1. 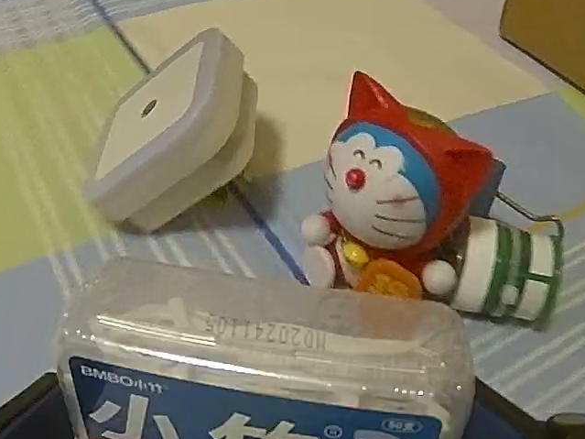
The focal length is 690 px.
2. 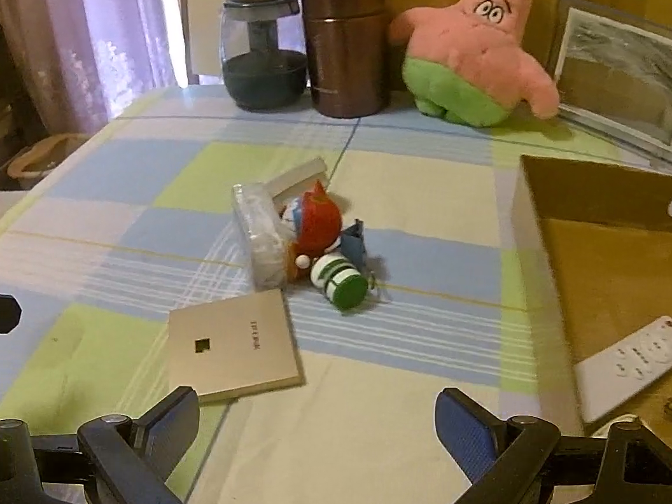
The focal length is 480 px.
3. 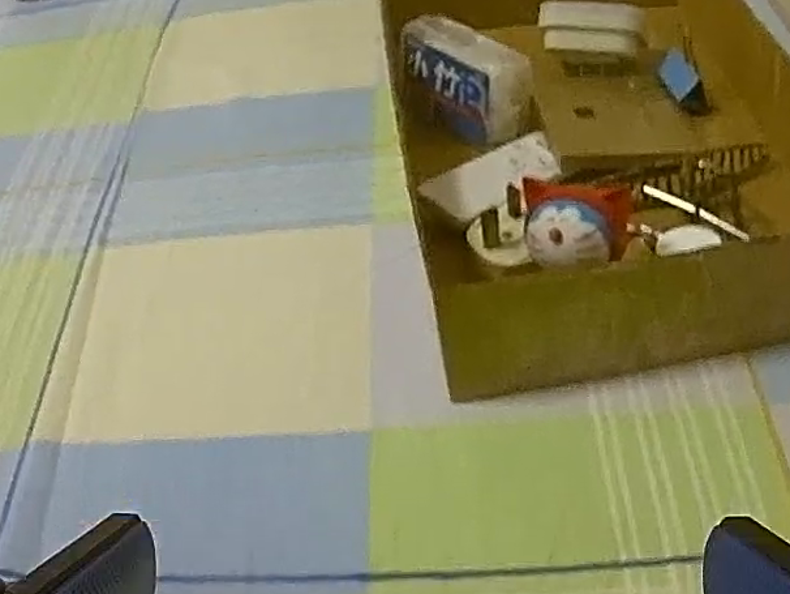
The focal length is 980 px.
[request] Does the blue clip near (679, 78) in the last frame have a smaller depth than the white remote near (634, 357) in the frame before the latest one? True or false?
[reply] False.
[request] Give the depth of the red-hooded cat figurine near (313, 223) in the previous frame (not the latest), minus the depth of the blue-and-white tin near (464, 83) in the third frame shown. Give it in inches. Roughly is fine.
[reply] -8
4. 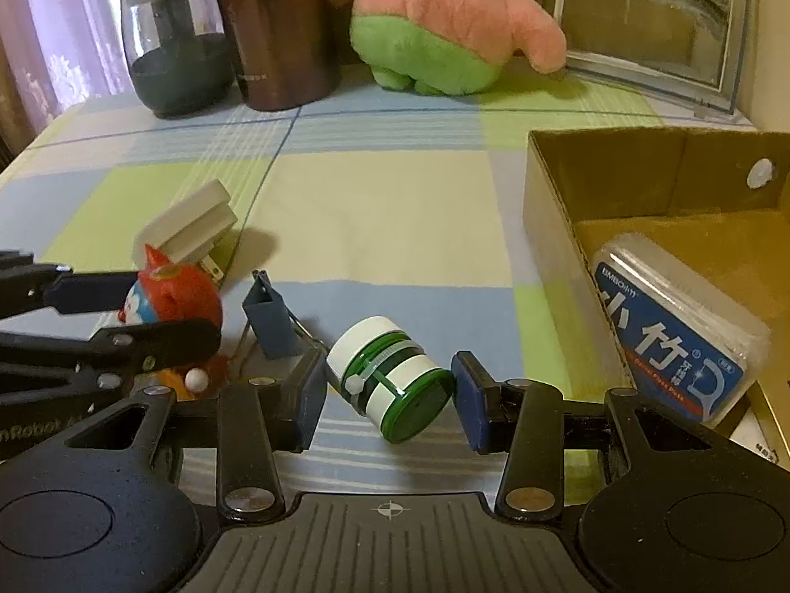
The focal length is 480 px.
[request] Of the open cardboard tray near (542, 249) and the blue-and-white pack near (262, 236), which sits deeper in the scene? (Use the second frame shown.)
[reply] blue-and-white pack
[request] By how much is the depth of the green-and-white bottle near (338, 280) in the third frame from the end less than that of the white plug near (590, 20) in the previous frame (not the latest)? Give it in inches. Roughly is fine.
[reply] 9
